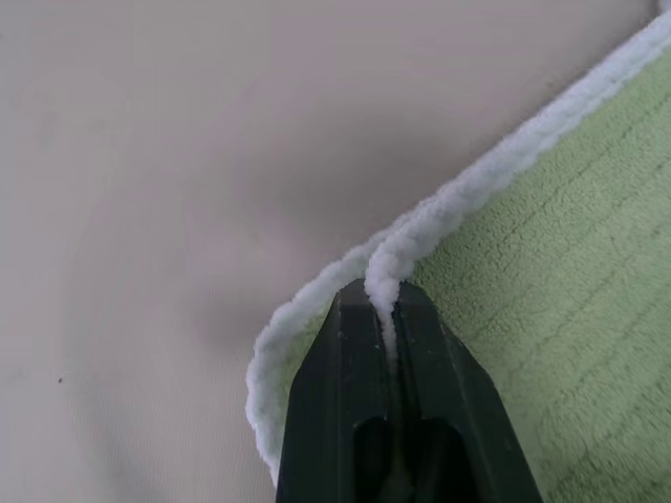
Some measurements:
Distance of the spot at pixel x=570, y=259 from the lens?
101 mm, roughly.
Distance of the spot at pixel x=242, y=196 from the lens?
138 mm, roughly.
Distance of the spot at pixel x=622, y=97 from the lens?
117 mm, roughly.
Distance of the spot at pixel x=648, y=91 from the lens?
118 mm, roughly.
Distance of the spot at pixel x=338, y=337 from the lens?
71 mm, roughly.
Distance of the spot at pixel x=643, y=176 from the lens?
110 mm, roughly.
